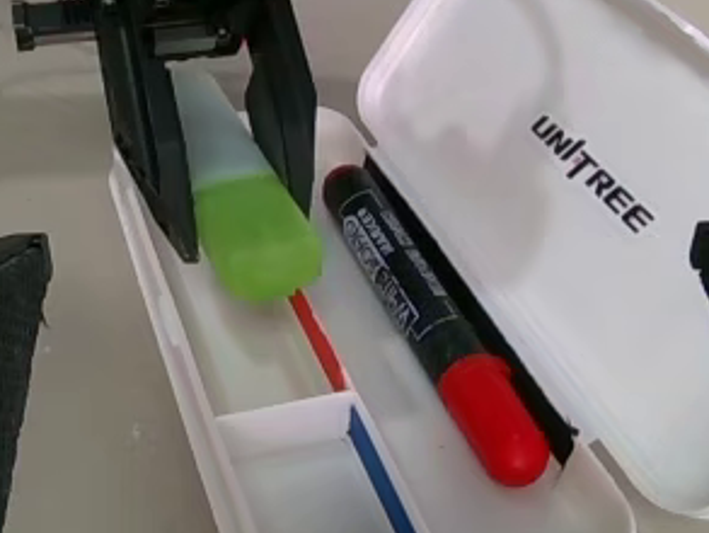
Operator: The green marker located at <248, 211> — depth?
A: 26.4cm
B: 16.4cm
Robot: A
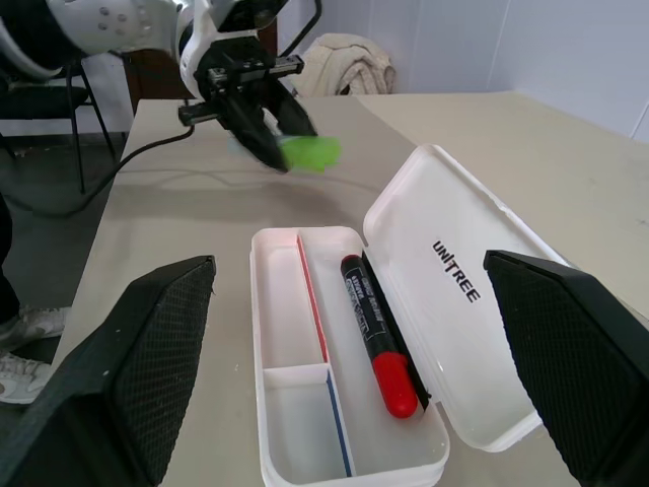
Operator: The red marker located at <380, 340> — depth?
A: 152.2cm
B: 23.9cm
C: 44.3cm
D: 82.1cm
Robot: B
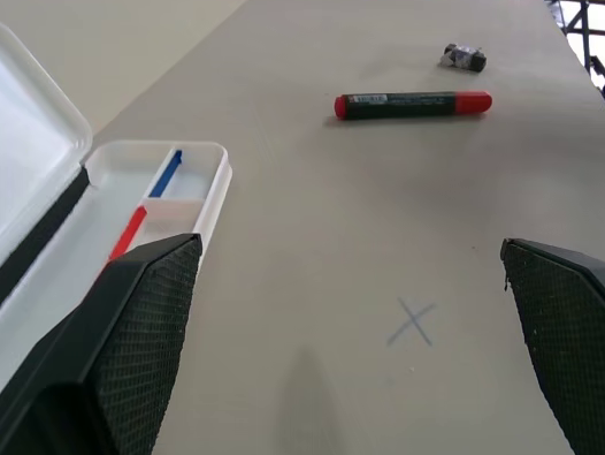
Operator: The faint pencilled cross located at <413, 321> — depth?
A: 20.9cm
B: 35.1cm
C: 58.9cm
Robot: A
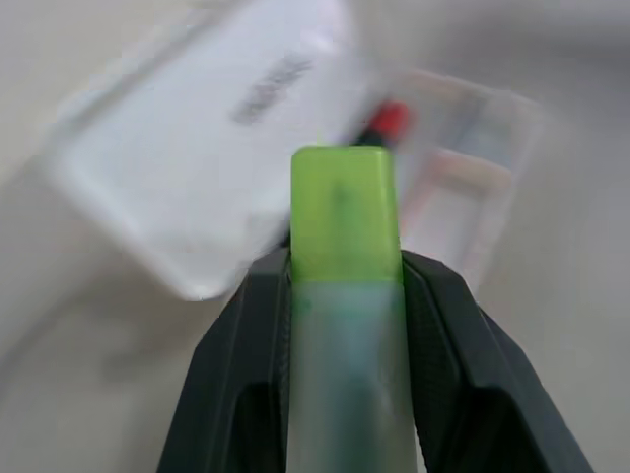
Operator: The green-capped marker located at <343, 237> — depth?
A: 1.9cm
B: 4.1cm
C: 8.8cm
D: 0.9cm
Robot: C
